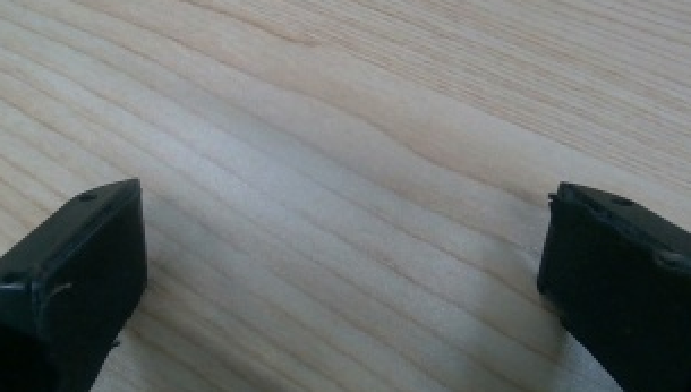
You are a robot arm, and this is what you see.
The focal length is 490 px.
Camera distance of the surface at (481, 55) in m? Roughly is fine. Maybe 0.14 m.
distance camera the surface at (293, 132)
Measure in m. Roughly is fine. 0.12 m or so.
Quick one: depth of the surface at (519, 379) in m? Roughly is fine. 0.11 m.
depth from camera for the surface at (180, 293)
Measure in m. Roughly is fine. Depth: 0.11 m.
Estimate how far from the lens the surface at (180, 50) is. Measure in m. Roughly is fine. Depth: 0.13 m.
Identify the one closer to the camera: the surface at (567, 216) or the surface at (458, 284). The surface at (567, 216) is closest.
